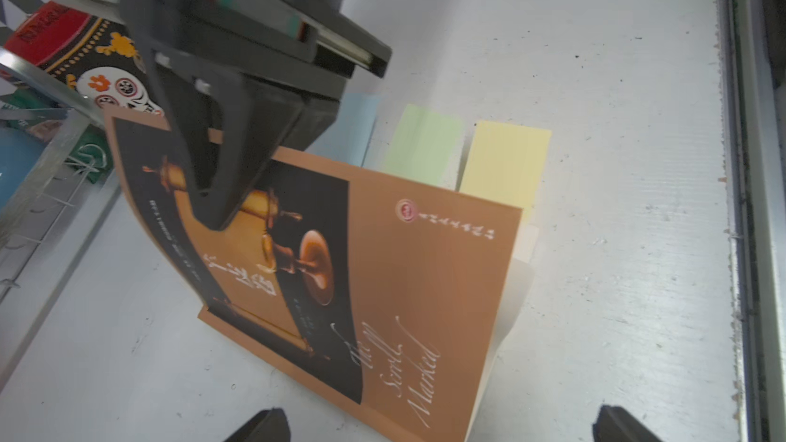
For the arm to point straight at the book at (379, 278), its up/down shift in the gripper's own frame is 0.016 m up.
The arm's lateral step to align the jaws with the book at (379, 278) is 0.010 m to the left.
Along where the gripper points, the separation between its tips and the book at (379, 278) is 0.040 m.
